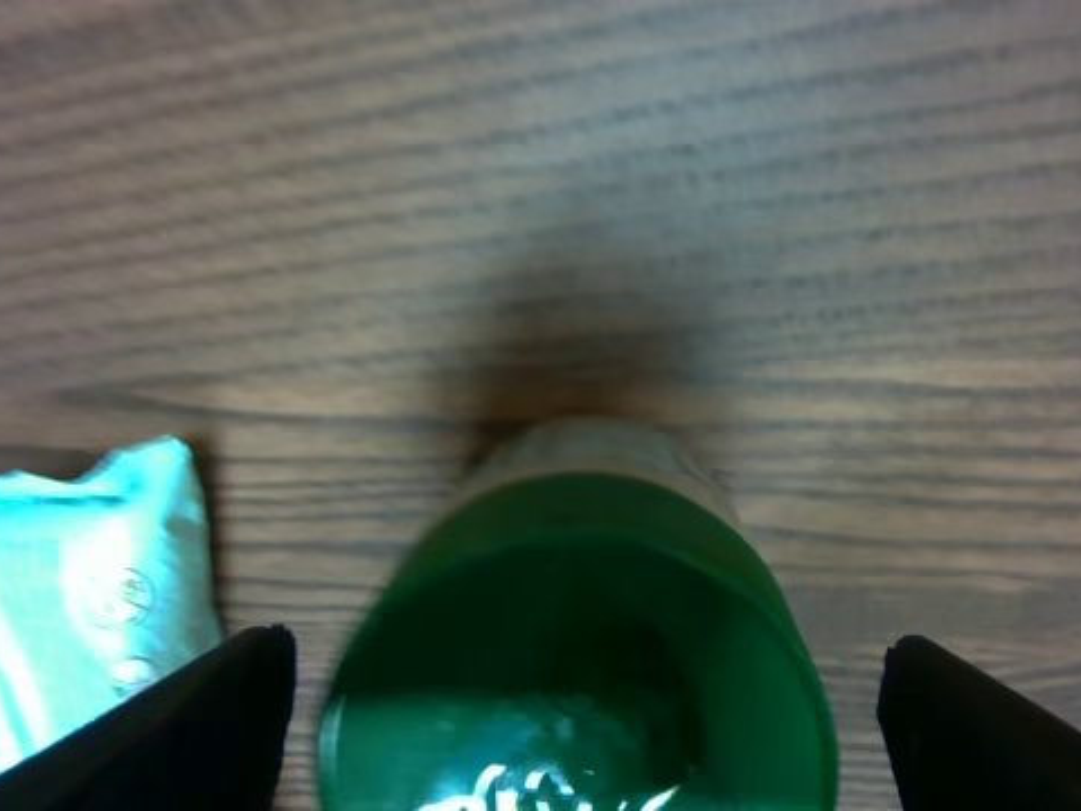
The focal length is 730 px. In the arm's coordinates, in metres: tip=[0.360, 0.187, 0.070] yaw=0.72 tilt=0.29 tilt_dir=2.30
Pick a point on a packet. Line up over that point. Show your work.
Packet: pixel (46, 593)
Where the gripper would land: (591, 670)
Offset right in the picture: about -0.115 m
Offset up in the picture: about -0.012 m, after correcting for the viewing angle (in raw pixels, the point is above the landing spot)
Picture right, in the arm's axes = (cos(yaw), sin(yaw)) = (cos(0.72), sin(0.72)) = (0.752, 0.659)
Picture up, in the arm's axes = (-sin(yaw), cos(yaw)) = (-0.659, 0.752)
Move = offset right * picture right + offset up * picture up = -0.115 * (0.752, 0.659) + (-0.012) * (-0.659, 0.752) = (-0.079, -0.085) m
Goal = tip + move = (0.360, 0.187) + (-0.079, -0.085) = (0.281, 0.102) m
Length of the move = sqrt((-0.079)^2 + (-0.085)^2) = 0.116 m
Already lined up (within 0.02 m)? 0.116 >= 0.02, so no
